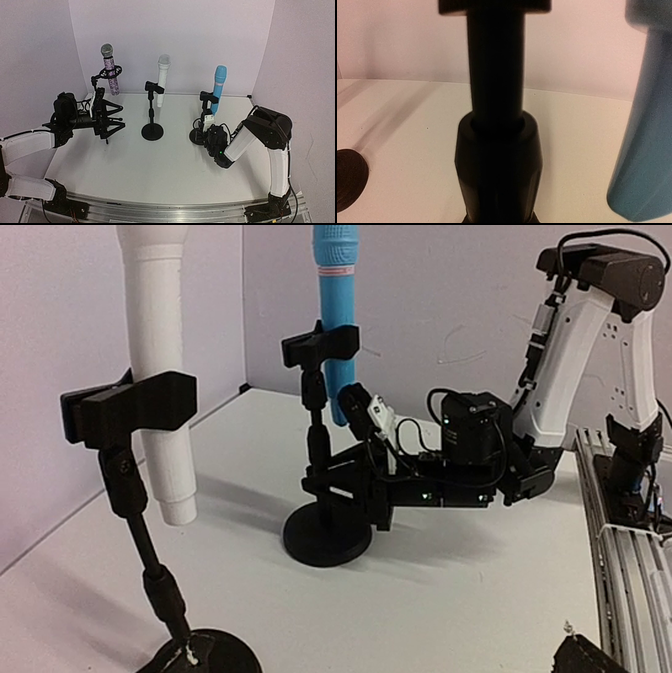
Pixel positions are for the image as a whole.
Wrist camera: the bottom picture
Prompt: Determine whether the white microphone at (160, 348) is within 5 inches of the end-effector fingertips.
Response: No

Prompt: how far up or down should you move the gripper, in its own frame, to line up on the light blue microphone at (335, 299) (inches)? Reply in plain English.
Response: Moving 2.2 inches up aligns it.

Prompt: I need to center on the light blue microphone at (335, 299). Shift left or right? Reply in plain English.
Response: Easy: left.

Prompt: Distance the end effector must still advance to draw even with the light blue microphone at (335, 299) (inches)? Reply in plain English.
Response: It's 14.2 inches.

